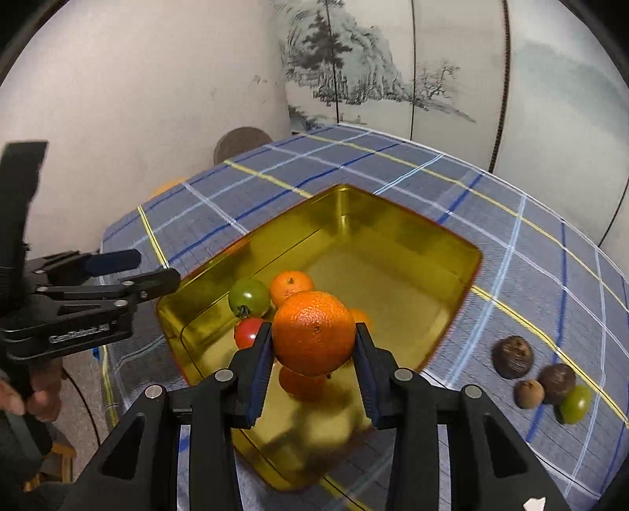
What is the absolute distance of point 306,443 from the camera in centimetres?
13.4

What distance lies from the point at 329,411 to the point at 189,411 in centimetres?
11.7

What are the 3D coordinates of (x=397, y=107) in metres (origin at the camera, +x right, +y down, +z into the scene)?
(0.410, -0.769, 0.923)

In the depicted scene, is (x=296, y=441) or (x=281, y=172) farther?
(x=281, y=172)

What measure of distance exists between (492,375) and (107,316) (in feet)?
0.879

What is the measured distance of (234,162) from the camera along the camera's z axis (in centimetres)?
47.3

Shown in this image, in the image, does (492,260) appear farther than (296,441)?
Yes

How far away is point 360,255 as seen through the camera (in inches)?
9.84

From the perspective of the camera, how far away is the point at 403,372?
0.074m

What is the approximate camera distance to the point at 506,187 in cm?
34.8

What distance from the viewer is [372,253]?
250 mm

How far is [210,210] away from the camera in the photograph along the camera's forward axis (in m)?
0.345

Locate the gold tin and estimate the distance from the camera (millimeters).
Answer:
(464,252), 190 millimeters

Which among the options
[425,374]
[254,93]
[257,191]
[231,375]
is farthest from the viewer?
[254,93]

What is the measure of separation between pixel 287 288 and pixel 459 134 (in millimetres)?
915

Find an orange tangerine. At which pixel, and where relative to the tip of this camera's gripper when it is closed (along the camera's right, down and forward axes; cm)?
(313,332), offset (0.0, -1.0, -3.3)

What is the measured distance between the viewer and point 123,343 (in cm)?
19.0

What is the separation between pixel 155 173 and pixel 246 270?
1490mm

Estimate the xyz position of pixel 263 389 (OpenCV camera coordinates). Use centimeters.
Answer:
(-1.8, 4.6, 8.2)
